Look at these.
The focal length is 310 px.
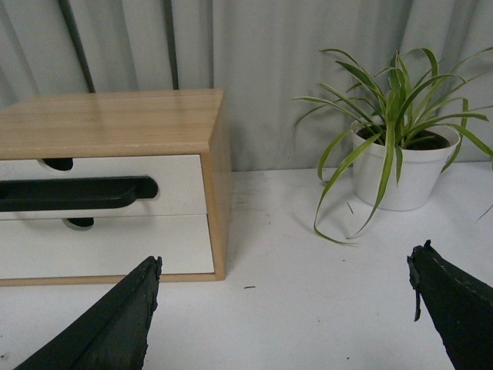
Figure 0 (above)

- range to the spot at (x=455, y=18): 53.5cm
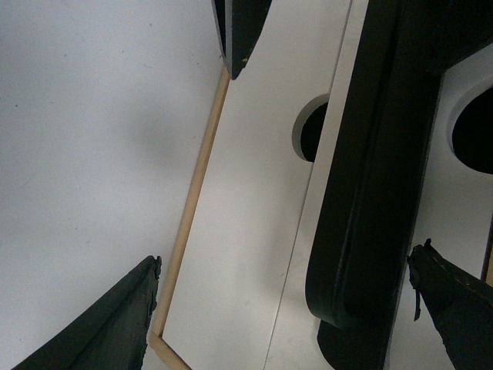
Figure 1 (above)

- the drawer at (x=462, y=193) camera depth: 10.9cm
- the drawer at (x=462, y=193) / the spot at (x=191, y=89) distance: 19.9cm
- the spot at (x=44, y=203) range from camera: 18.5cm
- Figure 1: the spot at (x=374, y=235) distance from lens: 11.1cm
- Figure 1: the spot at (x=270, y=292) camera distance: 16.2cm
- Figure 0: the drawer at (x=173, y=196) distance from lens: 35.1cm
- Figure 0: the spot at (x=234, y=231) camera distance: 52.5cm
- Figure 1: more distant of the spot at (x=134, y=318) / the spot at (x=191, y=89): The spot at (x=191, y=89)
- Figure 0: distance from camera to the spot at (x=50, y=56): 54.1cm
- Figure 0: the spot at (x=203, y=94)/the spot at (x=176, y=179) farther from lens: The spot at (x=203, y=94)
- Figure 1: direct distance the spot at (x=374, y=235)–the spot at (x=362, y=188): 1.8cm
